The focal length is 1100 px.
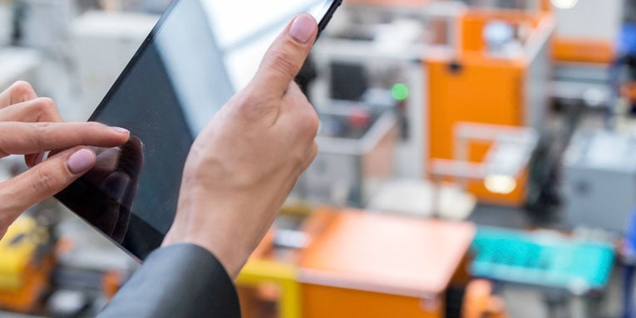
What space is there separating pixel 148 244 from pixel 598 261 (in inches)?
220

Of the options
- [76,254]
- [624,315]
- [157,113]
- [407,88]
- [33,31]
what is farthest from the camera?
[33,31]

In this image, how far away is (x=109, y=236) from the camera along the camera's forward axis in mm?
1104

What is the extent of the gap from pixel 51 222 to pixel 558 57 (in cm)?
644

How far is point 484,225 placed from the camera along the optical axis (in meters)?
8.93

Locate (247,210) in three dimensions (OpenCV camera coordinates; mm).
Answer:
(-58, 42, 901)

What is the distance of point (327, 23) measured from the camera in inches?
43.4

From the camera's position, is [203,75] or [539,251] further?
[539,251]

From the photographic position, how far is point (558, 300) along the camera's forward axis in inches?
250

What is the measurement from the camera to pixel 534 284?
615 centimetres

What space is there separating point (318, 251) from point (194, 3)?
444 cm

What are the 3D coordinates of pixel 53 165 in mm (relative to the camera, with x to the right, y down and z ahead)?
(-264, 7, 1104)

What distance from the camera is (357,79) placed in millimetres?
9312

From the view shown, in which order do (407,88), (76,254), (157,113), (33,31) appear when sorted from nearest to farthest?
(157,113), (76,254), (407,88), (33,31)

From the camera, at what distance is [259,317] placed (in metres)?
5.79

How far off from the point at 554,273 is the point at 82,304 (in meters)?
2.80

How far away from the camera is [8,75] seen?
29.9 feet

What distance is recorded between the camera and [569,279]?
6.17 metres

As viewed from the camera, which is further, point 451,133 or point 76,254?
point 451,133

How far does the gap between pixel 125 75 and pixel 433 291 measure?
164 inches

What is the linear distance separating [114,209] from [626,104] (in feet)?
31.5

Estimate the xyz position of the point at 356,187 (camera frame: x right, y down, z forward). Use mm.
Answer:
(253, 186, 7309)

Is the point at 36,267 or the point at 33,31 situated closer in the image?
the point at 36,267
